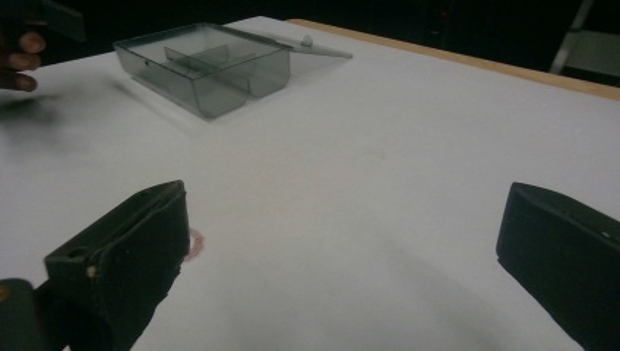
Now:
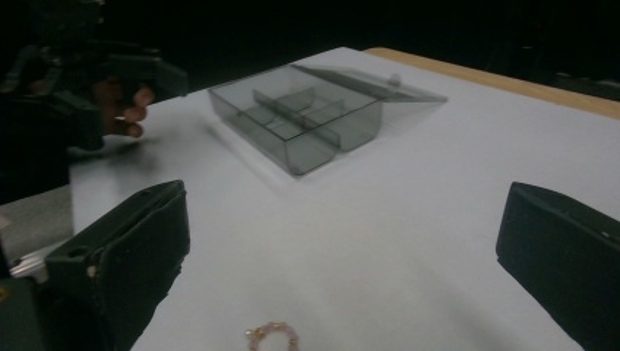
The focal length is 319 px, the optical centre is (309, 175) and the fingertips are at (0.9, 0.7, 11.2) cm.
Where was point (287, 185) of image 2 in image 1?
[198, 127]
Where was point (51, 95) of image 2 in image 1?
out of view
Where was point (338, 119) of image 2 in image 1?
[246, 62]
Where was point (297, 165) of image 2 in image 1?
[208, 109]
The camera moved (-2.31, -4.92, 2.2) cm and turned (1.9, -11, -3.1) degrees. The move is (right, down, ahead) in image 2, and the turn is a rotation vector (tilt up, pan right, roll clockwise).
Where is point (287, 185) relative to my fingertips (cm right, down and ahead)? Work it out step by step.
Same point in image 1: (198, 127)
Lens distortion: small
With the camera's turn undone = (198, 127) rotated by (-1.9, 11, 3.1) degrees = (266, 136)
Parallax in y = 136 − 185 = -49 px
Pixels from centre = 136 − 175 = -39 px
Depth = (focal length × move down − pixels from centre × move ahead) ÷ parallax = (319 × (-4.92) − (-39) × 2.2) ÷ (-49) = (-1569.48 − (-85.8)) ÷ (-49) = -1483.68 ÷ (-49) = 30.3 cm
Right of the camera = (x − centre x) × depth ÷ focal length = (287 − 309) × 30.3 ÷ 319 = -2.1 cm
Down from the camera = (y − centre y) × depth ÷ focal length = (185 − 175) × 30.3 ÷ 319 = 0.9 cm
From the fingertips = (right, down, depth) − fingertips = (-2.1, 0.9, 30.3) − (0.9, 0.7, 11.2) = (-3.0, 0.2, 19.1) cm
Would closing now pinch that exact spot? no
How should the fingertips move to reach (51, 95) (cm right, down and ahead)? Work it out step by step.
Same point in image 1: out of view, so can't triangulate
Estimated depth ≈ 23.9 cm
Right of the camera ≈ -19.5 cm
Down from the camera ≈ -6.0 cm
From the fingertips = (right, down, depth) − fingertips = (-19.5, -6.0, 23.9) − (0.9, 0.7, 11.2) = (-20.4, -6.7, 12.7) cm
Would closing now pinch that exact spot? no
